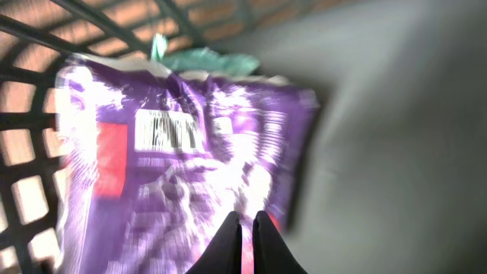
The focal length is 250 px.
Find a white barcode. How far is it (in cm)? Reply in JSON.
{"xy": [168, 133], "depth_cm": 16.0}
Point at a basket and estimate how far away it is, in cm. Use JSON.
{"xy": [105, 27], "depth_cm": 13.5}
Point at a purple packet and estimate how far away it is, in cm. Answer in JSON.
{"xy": [185, 140], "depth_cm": 16.3}
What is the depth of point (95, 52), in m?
0.158
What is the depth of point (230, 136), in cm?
16.3
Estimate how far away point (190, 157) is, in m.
0.163
